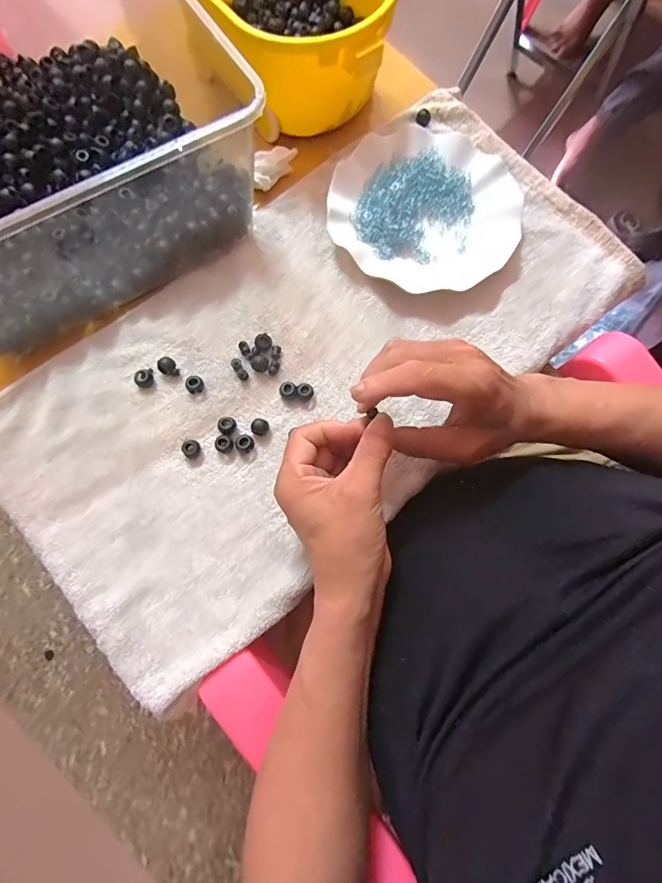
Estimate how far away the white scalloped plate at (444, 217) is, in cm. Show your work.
Edges: (326, 206), (524, 206)
True size ≈ 19.5 cm
Apparent size = 524 − 326 = 198 px
Focal length ≈ 430 px
Distance from the camera = focal length × true size ÷ apparent size = 430 × 19.5 ÷ 198 = 42.3 cm
